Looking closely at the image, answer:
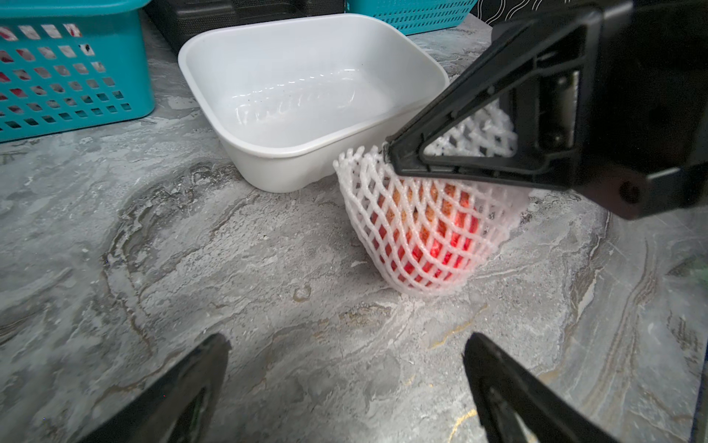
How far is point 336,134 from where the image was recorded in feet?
0.621

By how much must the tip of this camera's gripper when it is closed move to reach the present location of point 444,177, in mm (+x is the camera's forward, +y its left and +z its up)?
(31, -49, 66)

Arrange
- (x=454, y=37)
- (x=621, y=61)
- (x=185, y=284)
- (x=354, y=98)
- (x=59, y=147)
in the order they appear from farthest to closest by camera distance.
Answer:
(x=454, y=37), (x=354, y=98), (x=59, y=147), (x=185, y=284), (x=621, y=61)

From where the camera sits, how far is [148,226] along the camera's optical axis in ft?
0.632

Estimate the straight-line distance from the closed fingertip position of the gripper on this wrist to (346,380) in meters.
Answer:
0.088

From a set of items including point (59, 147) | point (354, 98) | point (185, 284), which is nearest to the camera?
point (185, 284)

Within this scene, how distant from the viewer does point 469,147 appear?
120 millimetres

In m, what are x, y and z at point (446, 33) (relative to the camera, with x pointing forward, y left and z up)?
(0.490, -0.193, 0.327)

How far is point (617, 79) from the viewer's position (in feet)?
0.304

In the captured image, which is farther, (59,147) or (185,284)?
(59,147)

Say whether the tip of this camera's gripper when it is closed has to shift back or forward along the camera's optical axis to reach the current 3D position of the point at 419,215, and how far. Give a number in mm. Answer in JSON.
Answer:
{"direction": "forward", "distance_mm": 47}

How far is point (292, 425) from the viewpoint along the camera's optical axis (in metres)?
0.148

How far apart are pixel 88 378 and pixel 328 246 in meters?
0.161

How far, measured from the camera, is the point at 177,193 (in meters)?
0.211

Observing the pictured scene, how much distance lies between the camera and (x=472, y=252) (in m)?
0.150

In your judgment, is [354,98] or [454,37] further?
[454,37]

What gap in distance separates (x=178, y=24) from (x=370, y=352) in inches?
13.32

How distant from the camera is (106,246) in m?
0.180

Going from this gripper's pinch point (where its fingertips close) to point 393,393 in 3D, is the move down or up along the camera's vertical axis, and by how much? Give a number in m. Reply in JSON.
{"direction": "down", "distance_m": 0.064}

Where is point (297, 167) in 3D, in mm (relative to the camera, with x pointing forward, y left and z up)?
(193, 40, 31)

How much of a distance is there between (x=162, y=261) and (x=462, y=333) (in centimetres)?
23.2

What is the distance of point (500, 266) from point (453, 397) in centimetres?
11.8

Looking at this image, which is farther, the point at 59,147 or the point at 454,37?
the point at 454,37

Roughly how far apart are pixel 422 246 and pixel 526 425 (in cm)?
8.4

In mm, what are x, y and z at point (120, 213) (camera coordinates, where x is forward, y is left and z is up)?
(193, 179, -3)

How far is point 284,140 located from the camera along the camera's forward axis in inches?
10.20

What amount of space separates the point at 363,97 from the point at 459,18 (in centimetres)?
34.6
